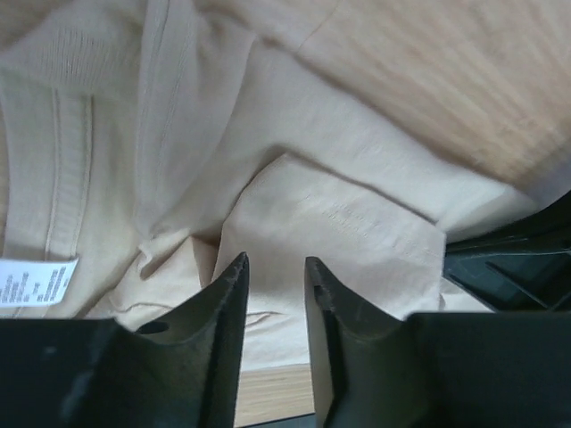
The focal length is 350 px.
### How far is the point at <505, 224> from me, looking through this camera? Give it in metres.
around 0.253 metres

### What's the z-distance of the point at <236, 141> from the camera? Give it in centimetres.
around 13.3 centimetres

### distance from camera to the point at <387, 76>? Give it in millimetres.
around 149 millimetres

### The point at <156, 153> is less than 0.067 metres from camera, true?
no

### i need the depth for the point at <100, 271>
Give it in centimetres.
around 16.1 centimetres

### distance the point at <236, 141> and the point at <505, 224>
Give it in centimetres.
around 21.7 centimetres

